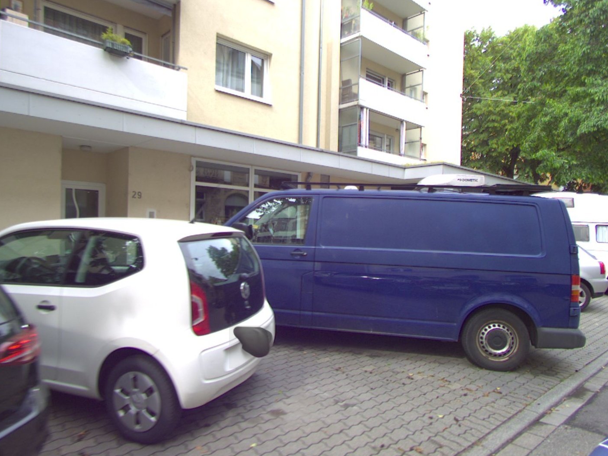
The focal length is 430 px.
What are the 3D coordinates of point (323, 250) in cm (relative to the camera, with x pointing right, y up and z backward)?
(22, -26, -510)

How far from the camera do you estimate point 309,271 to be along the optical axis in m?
5.08

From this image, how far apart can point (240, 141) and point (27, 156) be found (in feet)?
14.0

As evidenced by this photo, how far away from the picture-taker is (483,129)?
3188 centimetres

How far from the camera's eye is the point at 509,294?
4.84 metres

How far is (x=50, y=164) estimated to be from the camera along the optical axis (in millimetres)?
8050

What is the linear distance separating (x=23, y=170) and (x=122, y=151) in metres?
2.17

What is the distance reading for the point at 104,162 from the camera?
33.0ft

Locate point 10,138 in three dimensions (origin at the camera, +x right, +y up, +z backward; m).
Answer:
(-5.45, 1.60, -7.56)

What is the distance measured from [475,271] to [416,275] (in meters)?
0.63

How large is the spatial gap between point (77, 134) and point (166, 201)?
2.44 meters

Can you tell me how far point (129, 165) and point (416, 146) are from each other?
631 inches

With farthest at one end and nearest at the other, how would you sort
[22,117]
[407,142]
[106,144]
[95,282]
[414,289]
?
1. [407,142]
2. [106,144]
3. [22,117]
4. [414,289]
5. [95,282]

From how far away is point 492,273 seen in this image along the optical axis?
4855mm

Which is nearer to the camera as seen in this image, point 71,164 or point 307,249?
point 307,249

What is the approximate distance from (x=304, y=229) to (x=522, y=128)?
59.3ft

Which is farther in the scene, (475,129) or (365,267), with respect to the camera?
(475,129)

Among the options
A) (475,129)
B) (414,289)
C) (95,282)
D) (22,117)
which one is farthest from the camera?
(475,129)

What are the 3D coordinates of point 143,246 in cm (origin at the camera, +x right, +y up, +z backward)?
(-114, -13, -296)

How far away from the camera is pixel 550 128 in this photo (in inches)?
795

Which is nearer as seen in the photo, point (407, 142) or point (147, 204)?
point (147, 204)

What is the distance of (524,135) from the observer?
2086cm

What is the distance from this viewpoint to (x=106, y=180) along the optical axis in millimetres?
10099
